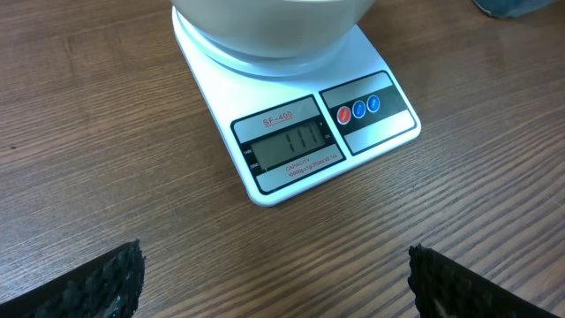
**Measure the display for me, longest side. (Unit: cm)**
The maximum extent of the display is roughly 5.1 centimetres.

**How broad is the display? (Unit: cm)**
Measured across, the display comes to 1.9 centimetres.

